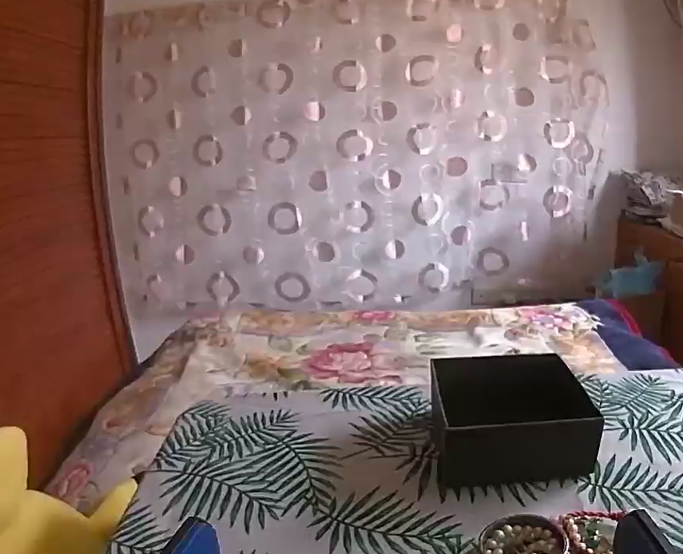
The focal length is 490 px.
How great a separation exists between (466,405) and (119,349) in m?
1.167

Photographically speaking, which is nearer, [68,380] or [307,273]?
[68,380]

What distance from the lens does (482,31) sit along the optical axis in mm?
1991

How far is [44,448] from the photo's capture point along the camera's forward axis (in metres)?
0.876

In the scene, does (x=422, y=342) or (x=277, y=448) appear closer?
(x=277, y=448)

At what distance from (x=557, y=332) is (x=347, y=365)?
0.640 m

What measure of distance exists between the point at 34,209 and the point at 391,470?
99.1 centimetres

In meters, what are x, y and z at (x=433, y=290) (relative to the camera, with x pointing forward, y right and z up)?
(2.280, 0.428, -0.063)

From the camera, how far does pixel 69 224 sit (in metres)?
1.105

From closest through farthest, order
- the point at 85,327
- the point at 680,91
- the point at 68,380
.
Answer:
1. the point at 68,380
2. the point at 85,327
3. the point at 680,91

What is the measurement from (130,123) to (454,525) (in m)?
2.297

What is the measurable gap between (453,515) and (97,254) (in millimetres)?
1218

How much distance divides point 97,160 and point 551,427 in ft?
4.279

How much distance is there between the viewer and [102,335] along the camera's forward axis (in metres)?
1.232

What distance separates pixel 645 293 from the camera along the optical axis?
1771 millimetres

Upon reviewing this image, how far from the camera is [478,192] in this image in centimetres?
217.0

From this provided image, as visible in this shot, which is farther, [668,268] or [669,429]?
[668,268]

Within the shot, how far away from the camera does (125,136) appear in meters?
2.118

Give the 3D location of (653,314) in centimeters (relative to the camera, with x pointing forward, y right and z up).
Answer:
(176.9, 130.3, -10.6)

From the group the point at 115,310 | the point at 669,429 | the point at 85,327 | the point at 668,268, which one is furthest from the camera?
the point at 668,268

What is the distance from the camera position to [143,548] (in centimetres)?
30.7

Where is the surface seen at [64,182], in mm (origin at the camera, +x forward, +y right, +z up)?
(1079, -694, 267)

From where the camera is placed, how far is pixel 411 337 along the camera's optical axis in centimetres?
140.7
